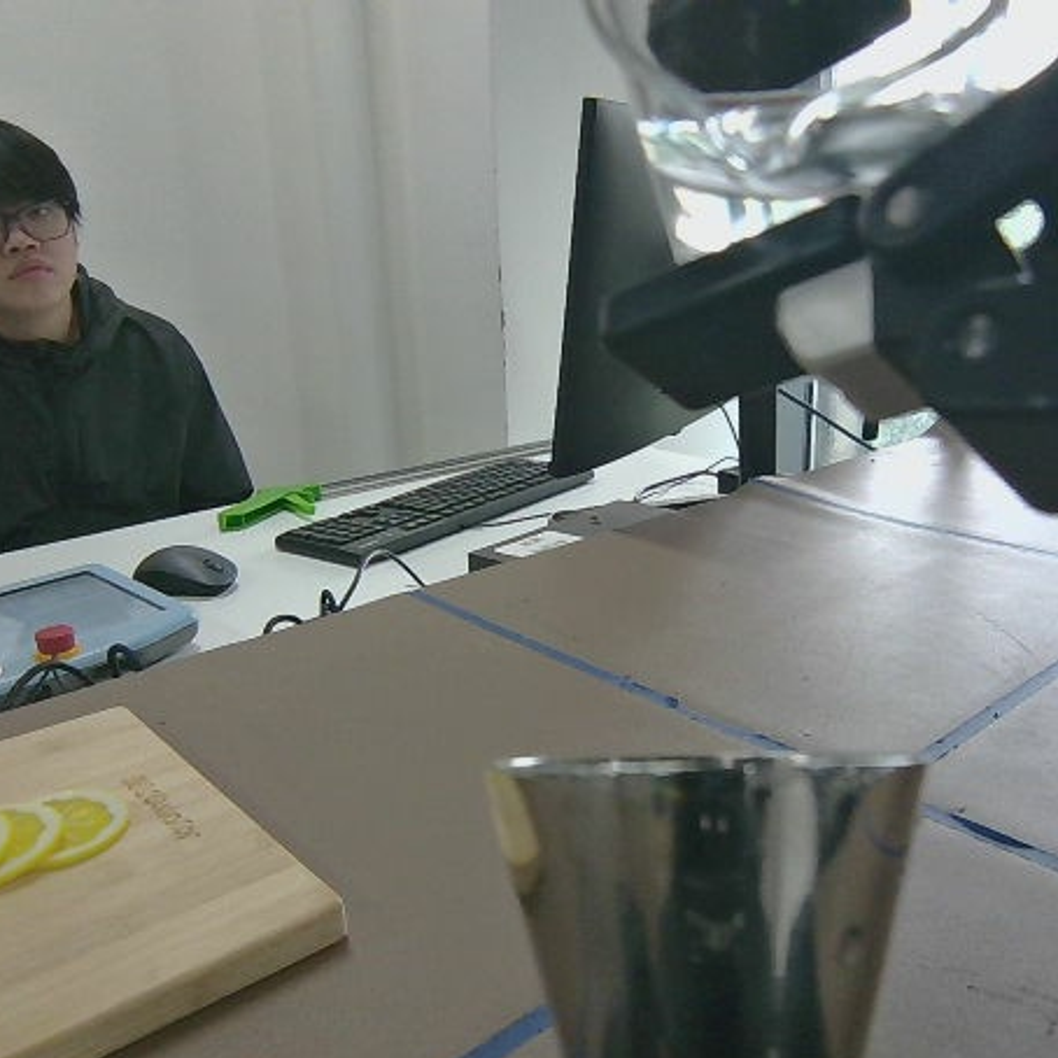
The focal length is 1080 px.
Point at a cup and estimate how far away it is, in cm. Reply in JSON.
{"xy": [704, 921], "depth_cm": 11.9}
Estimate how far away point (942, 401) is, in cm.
10.6
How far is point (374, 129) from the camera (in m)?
2.483
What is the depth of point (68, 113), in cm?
230.5
